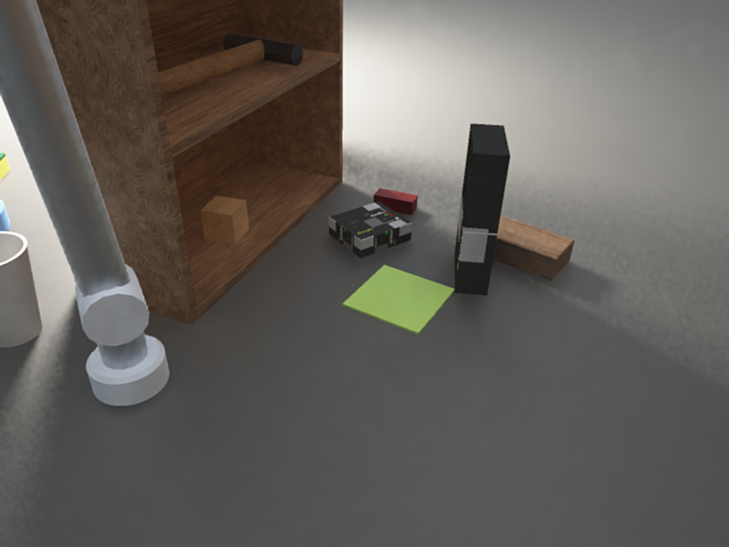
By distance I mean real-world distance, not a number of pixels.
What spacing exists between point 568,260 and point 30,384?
624 millimetres

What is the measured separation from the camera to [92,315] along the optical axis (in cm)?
49.9

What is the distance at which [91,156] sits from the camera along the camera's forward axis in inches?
23.14

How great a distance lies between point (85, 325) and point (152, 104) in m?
0.197

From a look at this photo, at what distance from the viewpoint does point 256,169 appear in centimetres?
97.5

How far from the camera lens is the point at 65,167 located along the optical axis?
0.439m

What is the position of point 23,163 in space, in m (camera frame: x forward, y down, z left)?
(0.997, -0.180, 0.560)

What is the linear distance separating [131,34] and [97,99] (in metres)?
0.081

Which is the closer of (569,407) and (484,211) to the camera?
(569,407)

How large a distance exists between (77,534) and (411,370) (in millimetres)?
319

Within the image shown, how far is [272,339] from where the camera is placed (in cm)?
64.4

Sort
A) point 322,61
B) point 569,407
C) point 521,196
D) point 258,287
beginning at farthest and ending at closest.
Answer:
point 521,196, point 322,61, point 258,287, point 569,407

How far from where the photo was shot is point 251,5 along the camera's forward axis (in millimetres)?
861

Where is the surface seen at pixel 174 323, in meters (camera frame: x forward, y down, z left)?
(0.663, 0.054, 0.207)

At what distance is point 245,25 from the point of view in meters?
0.880

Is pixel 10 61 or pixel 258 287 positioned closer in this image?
pixel 10 61

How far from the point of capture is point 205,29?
81.5 cm
